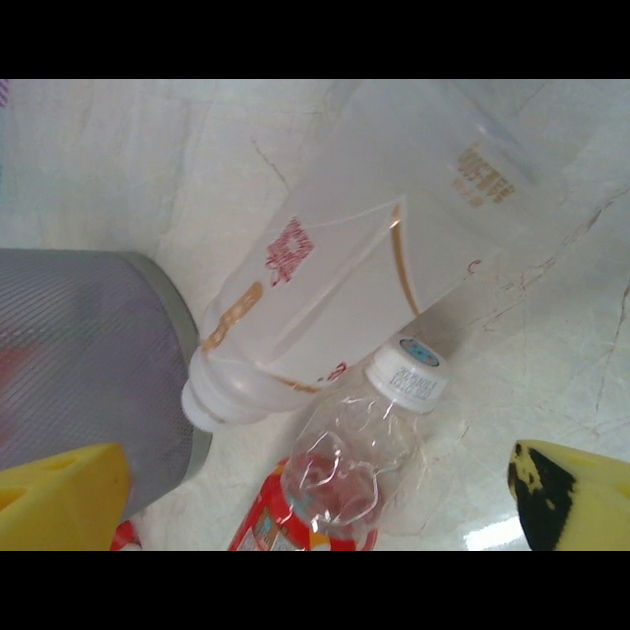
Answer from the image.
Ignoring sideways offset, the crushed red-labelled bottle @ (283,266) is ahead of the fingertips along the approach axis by 5.8 centimetres.
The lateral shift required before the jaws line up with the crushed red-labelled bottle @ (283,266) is 1.1 centimetres left.
